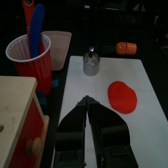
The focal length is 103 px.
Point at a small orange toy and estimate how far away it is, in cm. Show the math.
Position in the image: (126, 48)
Opposite edges: (115, 48), (136, 48)
Apparent size = 136 - 115 = 21 px
Actual size ≈ 7.7 cm
Distance from the camera = focal length · actual size / apparent size = 103 · 7.7 / 21 = 37.8 cm
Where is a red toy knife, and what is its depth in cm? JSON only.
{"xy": [27, 14], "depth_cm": 24.7}
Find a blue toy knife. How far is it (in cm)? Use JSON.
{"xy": [37, 29], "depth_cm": 24.5}
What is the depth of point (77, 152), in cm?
7.0
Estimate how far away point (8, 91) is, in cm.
16.3
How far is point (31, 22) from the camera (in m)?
0.24
